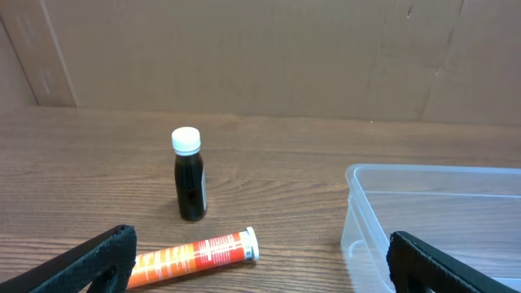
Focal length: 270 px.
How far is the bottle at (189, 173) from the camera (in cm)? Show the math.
Actual size: about 3.2 cm
Edges: (174, 175), (203, 172)
Size in the image = sqrt((203 - 174)^2 + (175 - 172)^2) = 29 px
Depth = focal length * actual size / size in the image = 270 * 3.2 / 29 = 29.8 cm
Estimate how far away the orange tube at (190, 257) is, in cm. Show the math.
Actual size: about 2.6 cm
Edges: (187, 244), (193, 271)
Size in the image = sqrt((193 - 187)^2 + (271 - 244)^2) = 28 px
Depth = focal length * actual size / size in the image = 270 * 2.6 / 28 = 25.1 cm
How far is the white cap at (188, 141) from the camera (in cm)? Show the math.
Actual size: about 2.8 cm
Edges: (172, 141), (199, 141)
Size in the image = 199 - 172 = 27 px
Depth = focal length * actual size / size in the image = 270 * 2.8 / 27 = 28.0 cm
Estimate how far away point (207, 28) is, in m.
0.528
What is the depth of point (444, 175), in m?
0.267
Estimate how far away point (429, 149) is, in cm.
51.4
